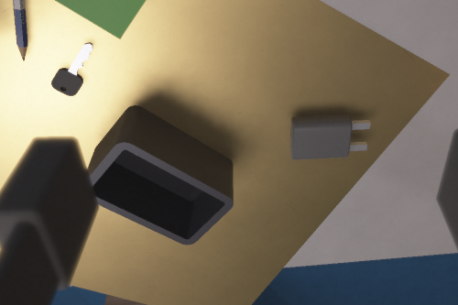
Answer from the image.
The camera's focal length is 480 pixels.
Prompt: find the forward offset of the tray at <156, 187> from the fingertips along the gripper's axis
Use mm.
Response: 234 mm along the approach axis.

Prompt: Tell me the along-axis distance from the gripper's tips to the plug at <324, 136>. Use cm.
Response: 23.4 cm.

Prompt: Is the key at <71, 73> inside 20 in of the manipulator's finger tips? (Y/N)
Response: Y

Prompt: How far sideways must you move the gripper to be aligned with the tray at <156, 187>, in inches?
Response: It's 3.8 in to the left.

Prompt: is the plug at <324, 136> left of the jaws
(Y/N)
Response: N

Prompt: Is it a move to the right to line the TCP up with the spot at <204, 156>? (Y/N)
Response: N

